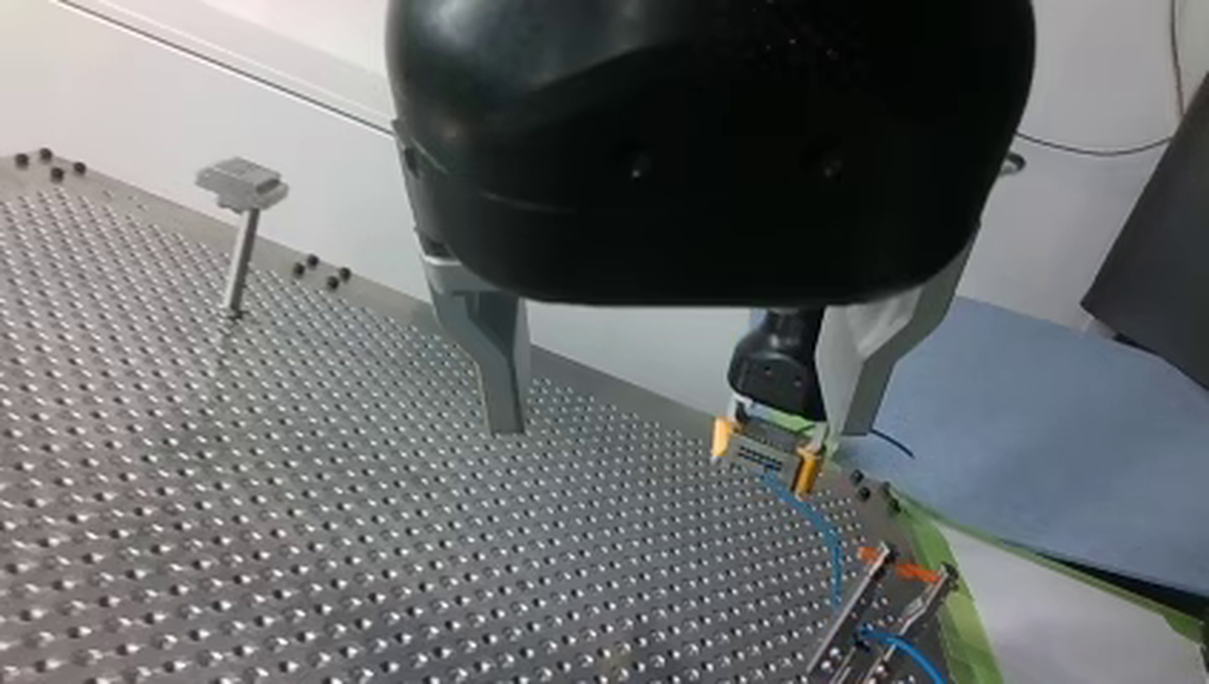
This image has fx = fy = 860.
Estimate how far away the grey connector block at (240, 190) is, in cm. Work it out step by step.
Real span ~ 3.1 cm
Endpoints: (234, 208), (249, 164)
Apparent span = sqrt((249 - 234)**2 + (208 - 164)**2) = 46 px
Distance = focal length * real span / apparent span = 860 * 3.1 / 46 = 58.0 cm
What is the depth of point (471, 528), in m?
0.51
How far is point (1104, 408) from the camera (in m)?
1.05
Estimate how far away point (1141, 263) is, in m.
1.31
